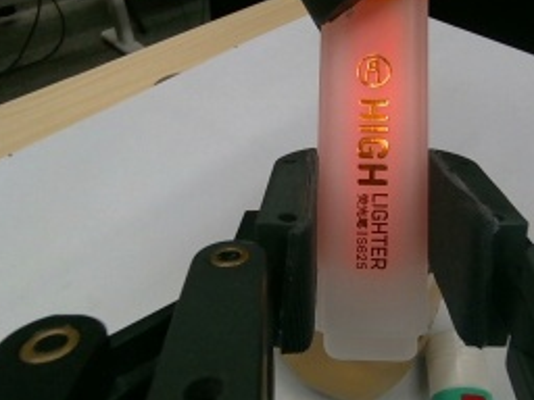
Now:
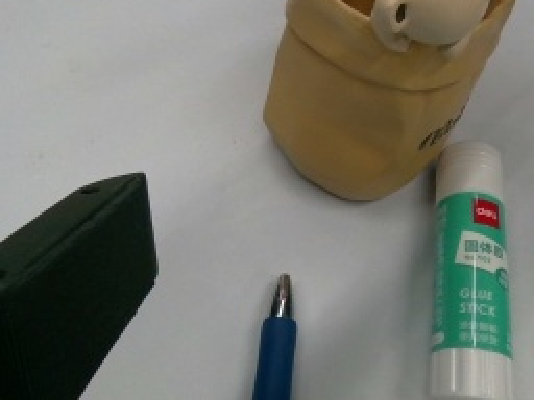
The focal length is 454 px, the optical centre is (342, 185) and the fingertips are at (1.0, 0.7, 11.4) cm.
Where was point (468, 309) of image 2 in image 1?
out of view
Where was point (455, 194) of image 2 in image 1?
[445, 390]
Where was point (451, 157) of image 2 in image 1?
[437, 348]
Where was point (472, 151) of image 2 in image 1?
[453, 343]
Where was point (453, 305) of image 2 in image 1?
out of view
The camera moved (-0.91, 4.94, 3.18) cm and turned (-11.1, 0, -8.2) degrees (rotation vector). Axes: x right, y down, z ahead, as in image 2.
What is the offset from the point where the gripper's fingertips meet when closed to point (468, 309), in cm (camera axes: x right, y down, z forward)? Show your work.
Same point in image 1: out of view, so can't triangulate
Depth ≈ 14.0 cm
Right of the camera = (x - centre x) * depth / focal length = (468 - 342) * 14.0 / 454 = 3.9 cm
Down from the camera = (y - centre y) * depth / focal length = (309 - 185) * 14.0 / 454 = 3.8 cm
Offset = (right, down, depth) - fingertips = (3.9, 3.8, 14.0) - (1.0, 0.7, 11.4) = (2.9, 3.1, 2.6) cm
Between the fingers? no
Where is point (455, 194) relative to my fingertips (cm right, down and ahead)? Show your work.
Same point in image 1: (445, 390)
Lens distortion: small
Corrected for the turn = (445, 390) rotated by (11.1, 0, 8.2) degrees = (416, 303)
Parallax in y = 303 - 194 = 109 px
Pixels from centre = 303 - 185 = 118 px
Depth = (focal length * move down - pixels from centre * move ahead) / parallax = (454 * 4.94 - 118 * 3.18) / 109 = (2242.76 - 375.24) / 109 = 1867.52 / 109 = 17.1 cm
Right of the camera = (x - centre x) * depth / focal length = (455 - 342) * 17.1 / 454 = 4.3 cm
Down from the camera = (y - centre y) * depth / focal length = (194 - 185) * 17.1 / 454 = 0.3 cm
Offset = (right, down, depth) - fingertips = (4.3, 0.3, 17.1) - (1.0, 0.7, 11.4) = (3.3, -0.4, 5.7) cm
Between the fingers? no
